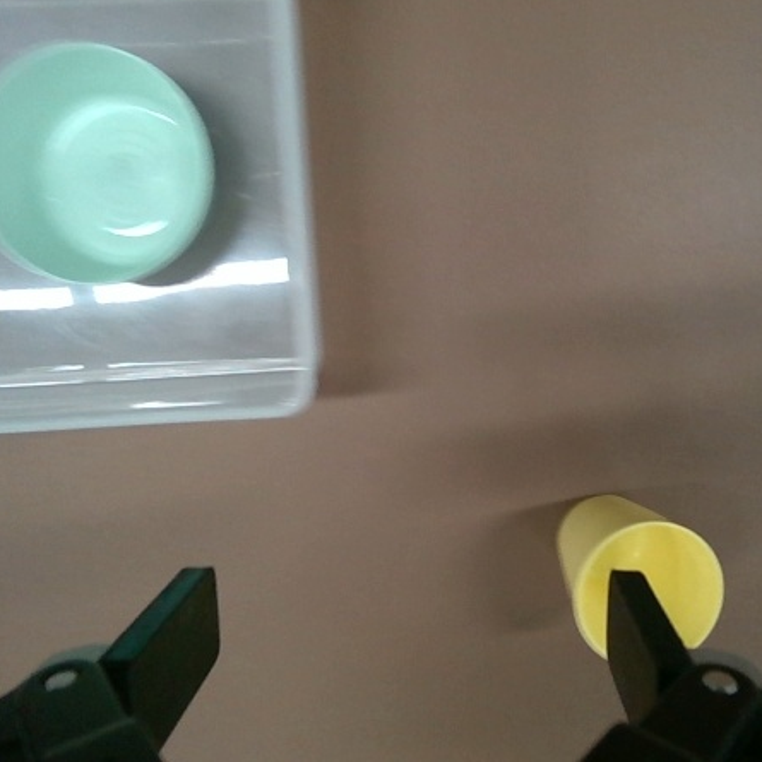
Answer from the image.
the cup @ column 610, row 535 approach-axis distance ahead of gripper ... 0.17 meters.
the cup @ column 610, row 535 horizontal offset from tool tip ... Right: 0.09 meters.
